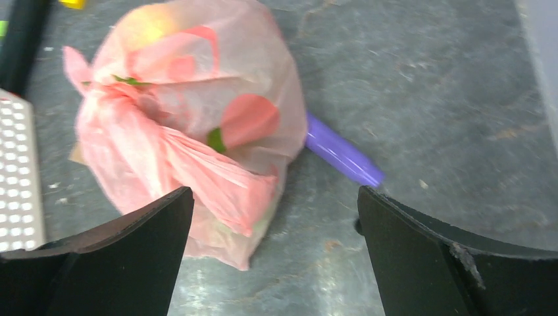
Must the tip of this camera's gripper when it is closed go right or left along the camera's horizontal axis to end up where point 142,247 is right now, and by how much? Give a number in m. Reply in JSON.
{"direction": "left", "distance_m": 0.044}

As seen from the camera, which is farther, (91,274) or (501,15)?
(501,15)

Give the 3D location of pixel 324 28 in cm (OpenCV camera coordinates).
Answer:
(6.1, -17.1, 37.1)

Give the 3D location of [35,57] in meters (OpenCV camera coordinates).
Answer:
(-0.345, -0.145, 0.401)

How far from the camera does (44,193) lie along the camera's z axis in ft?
1.171

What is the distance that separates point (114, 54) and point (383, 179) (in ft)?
0.964

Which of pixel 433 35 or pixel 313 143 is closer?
pixel 313 143

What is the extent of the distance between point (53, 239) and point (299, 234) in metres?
0.299

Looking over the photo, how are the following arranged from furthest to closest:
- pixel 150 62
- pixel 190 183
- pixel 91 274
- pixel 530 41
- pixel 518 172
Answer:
pixel 530 41 > pixel 518 172 > pixel 150 62 > pixel 190 183 > pixel 91 274

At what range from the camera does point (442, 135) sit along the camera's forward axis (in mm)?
327

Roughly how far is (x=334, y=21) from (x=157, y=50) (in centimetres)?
23.8

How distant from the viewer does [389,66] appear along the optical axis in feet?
1.152

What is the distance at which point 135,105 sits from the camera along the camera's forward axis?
0.832 feet

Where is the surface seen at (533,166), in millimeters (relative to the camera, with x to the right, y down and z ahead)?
(283, 9, 311)

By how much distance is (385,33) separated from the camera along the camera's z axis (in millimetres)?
361

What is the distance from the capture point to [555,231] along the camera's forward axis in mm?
296

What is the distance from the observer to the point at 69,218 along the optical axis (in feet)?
1.136

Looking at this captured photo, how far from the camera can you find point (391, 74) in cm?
34.9

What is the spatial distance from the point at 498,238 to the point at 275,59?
0.297 m

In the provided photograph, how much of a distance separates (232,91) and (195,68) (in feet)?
0.122

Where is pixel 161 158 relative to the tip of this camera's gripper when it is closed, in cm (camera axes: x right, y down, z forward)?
(-8.8, -1.7, 6.9)

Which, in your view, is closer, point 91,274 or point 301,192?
point 91,274

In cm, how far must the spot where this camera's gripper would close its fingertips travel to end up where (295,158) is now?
18.9

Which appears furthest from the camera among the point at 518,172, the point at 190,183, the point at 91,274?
the point at 518,172

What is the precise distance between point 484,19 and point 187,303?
1.619ft

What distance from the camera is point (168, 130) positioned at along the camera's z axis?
232 mm

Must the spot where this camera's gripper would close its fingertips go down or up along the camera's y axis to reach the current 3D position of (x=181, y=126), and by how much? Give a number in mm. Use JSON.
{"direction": "up", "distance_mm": 45}
